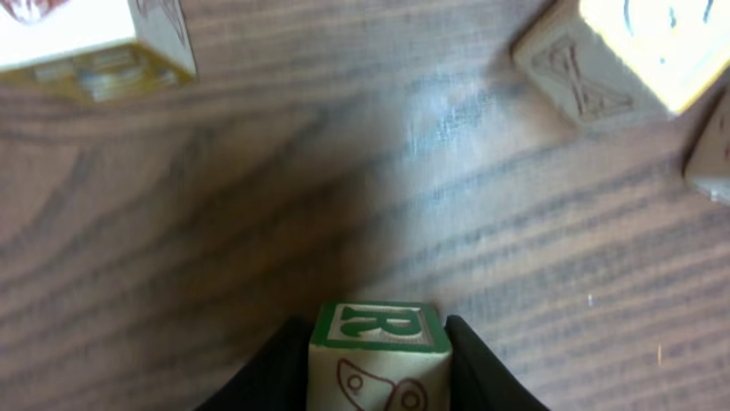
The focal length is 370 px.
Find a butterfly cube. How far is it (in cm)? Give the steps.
Pixel: (379, 344)
Endpoints: (309, 356), (451, 356)
Apparent size = 451 − 309 = 142 px
Actual size ≈ 2.9 cm
Distance from the camera = focal length × actual size ÷ apparent size = 370 × 2.9 ÷ 142 = 7.6 cm
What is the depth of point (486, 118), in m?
0.10
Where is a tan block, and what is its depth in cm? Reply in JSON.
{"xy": [95, 50], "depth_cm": 7.0}
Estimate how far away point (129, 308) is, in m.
0.10
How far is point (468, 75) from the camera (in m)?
0.10
